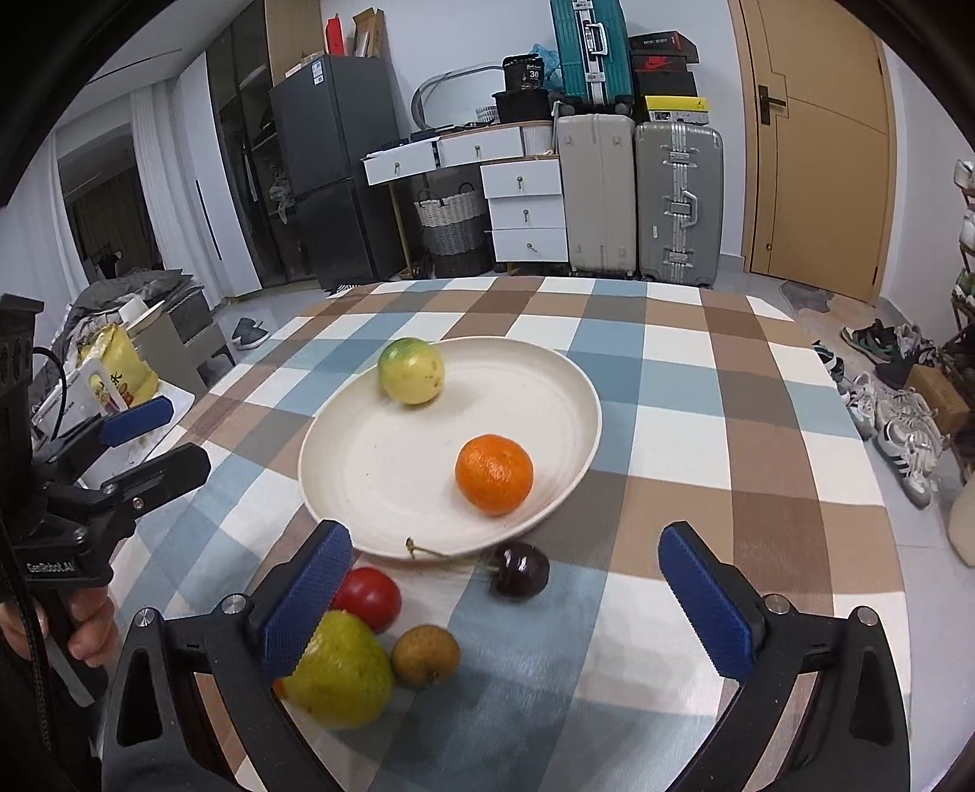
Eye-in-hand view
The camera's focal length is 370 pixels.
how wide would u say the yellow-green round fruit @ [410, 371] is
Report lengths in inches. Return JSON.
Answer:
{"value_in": 1.9}
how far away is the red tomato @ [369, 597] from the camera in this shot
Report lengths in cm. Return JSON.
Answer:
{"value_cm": 14.7}
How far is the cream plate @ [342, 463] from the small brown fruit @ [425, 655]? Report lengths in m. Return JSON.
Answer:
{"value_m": 0.152}
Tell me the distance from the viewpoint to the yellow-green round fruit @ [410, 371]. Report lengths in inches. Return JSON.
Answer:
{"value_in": 10.2}
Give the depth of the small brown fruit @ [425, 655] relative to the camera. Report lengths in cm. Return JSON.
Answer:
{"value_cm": 12.8}
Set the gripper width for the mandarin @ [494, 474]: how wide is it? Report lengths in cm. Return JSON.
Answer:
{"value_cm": 4.3}
